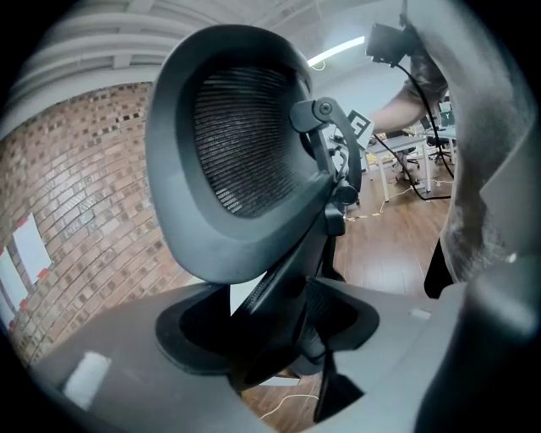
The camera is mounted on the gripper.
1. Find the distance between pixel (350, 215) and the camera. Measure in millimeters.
Depth: 1654 mm.
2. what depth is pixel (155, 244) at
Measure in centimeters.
Roughly 57.0 cm from the viewpoint.
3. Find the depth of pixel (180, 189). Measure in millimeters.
68 mm from the camera.
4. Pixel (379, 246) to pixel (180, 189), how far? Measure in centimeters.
150.0 cm or so.
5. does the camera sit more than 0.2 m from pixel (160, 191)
No
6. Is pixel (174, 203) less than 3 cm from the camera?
No
